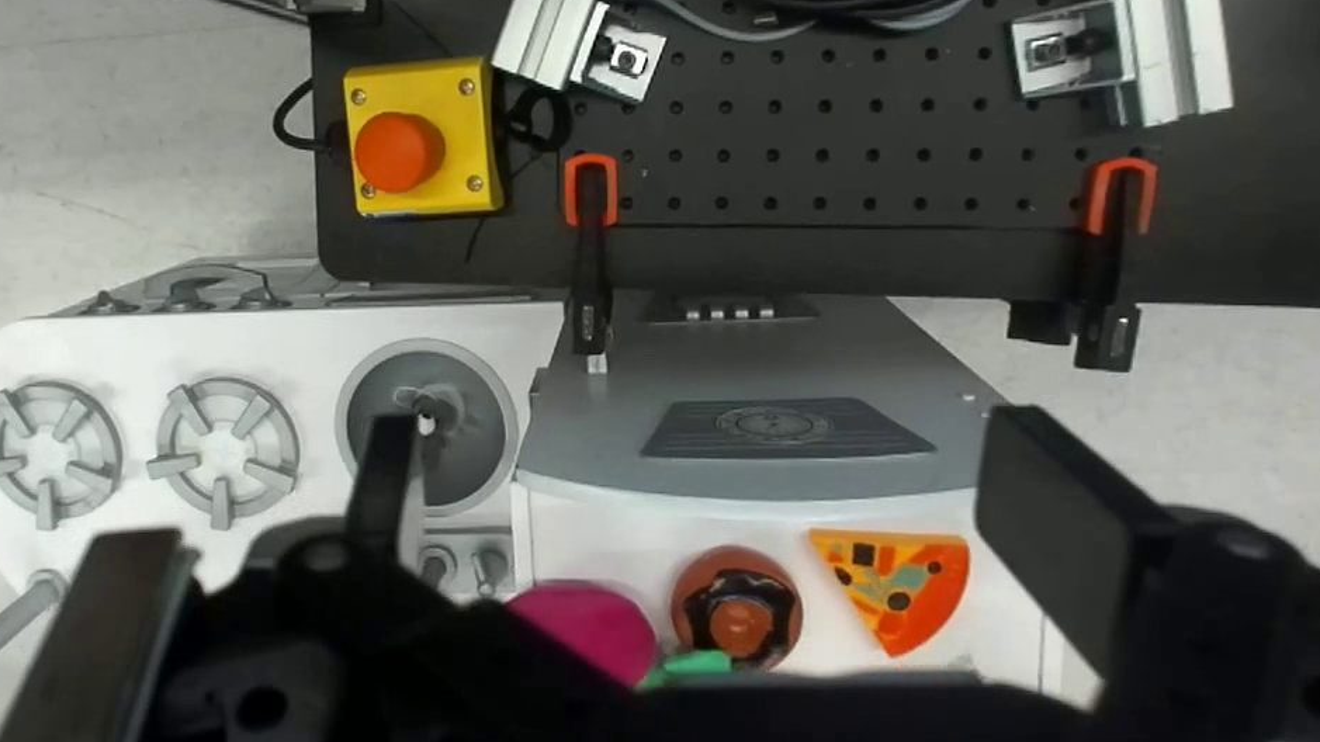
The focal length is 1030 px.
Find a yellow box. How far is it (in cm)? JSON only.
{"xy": [471, 120], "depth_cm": 52.1}
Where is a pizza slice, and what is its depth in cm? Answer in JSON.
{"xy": [893, 585], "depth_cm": 47.5}
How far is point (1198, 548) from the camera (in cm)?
11.6
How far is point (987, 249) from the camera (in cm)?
55.1
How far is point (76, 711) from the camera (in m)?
0.090
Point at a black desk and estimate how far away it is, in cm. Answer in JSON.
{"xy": [830, 257], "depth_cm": 56.4}
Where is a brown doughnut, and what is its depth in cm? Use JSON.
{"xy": [738, 610], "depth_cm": 47.8}
